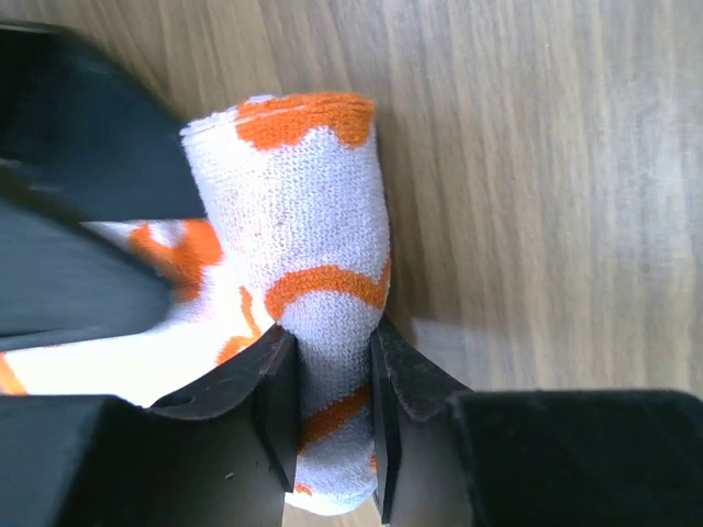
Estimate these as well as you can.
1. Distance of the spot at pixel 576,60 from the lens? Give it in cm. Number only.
11.1
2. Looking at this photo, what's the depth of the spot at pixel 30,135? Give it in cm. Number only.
15.1
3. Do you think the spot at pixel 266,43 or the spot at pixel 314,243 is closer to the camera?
spot at pixel 314,243
